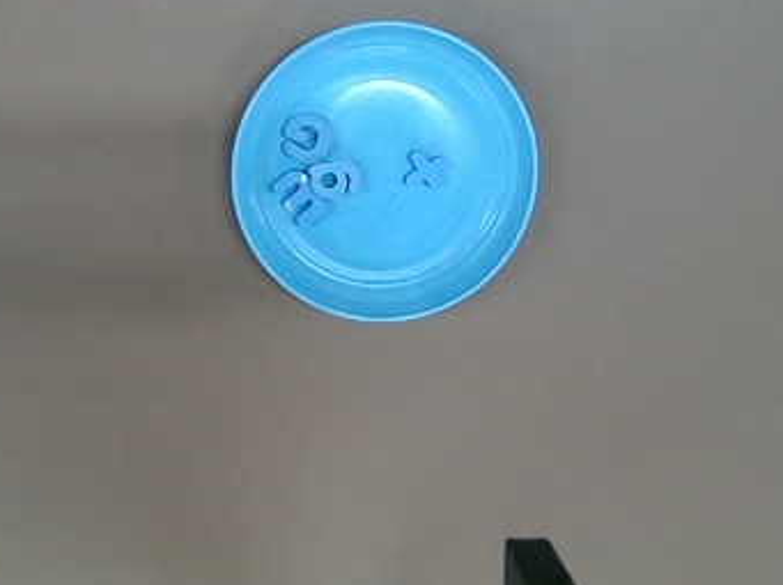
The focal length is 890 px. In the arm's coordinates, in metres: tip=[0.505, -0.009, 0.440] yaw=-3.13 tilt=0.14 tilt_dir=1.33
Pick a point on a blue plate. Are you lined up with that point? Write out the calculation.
Blue plate: at (384, 166)
Going straight down, the gripper lands at: (300, 160)
Offset right in the image ≈ 0.056 m
Offset up in the image ≈ -0.005 m
Image right, in the arm's axes = (cos(yaw), sin(yaw)) = (cos(-3.13), sin(-3.13)) = (-1.000, -0.012)
Image up, in the arm's axes = (-sin(yaw), cos(yaw)) = (0.012, -1.000)
Move = offset right * image right + offset up * image up = 0.056 * (-1.000, -0.012) + (-0.005) * (0.012, -1.000) = (-0.056, 0.004) m
Target = tip + move = (0.505, -0.009) + (-0.056, 0.004) = (0.449, -0.005) m
Length of the move = sqrt((-0.056)^2 + 0.004^2) = 0.056 m
Lined up (within 0.02 m)? 0.056 >= 0.02, so no
